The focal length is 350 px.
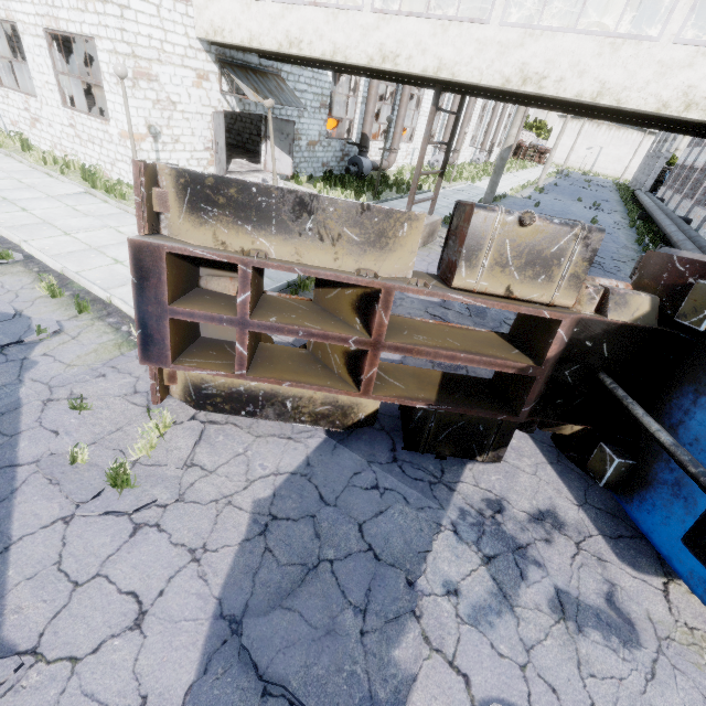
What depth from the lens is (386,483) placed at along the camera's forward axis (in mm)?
4336

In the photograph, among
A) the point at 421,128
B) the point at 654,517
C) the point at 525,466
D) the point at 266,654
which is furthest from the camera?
the point at 421,128

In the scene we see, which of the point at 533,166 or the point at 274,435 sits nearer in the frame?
the point at 274,435

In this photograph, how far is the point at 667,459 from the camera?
12.6ft

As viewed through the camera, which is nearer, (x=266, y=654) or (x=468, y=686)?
(x=266, y=654)

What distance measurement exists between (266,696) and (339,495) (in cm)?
178

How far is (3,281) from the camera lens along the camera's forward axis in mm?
6410

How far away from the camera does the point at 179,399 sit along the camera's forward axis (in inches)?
183

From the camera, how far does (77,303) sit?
5.91 m

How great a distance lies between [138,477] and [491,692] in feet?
12.8

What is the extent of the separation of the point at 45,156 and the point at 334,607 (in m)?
16.9

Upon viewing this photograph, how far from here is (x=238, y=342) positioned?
12.8 feet

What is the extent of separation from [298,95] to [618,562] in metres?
19.3

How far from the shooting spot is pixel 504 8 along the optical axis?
24.1 ft

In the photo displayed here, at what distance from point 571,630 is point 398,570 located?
1721 mm

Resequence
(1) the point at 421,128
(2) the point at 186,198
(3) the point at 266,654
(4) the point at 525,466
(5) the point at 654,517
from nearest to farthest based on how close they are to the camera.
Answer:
(3) the point at 266,654
(2) the point at 186,198
(5) the point at 654,517
(4) the point at 525,466
(1) the point at 421,128

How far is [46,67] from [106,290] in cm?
1146

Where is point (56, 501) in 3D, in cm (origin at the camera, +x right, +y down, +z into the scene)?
(-296, 148, 353)

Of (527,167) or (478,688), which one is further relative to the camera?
(527,167)

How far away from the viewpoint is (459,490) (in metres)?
4.44

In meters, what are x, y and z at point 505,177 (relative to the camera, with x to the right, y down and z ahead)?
(15.72, -18.10, 36.31)

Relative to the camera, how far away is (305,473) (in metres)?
4.25

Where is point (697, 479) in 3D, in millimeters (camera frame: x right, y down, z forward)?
(2567, 941, 2629)
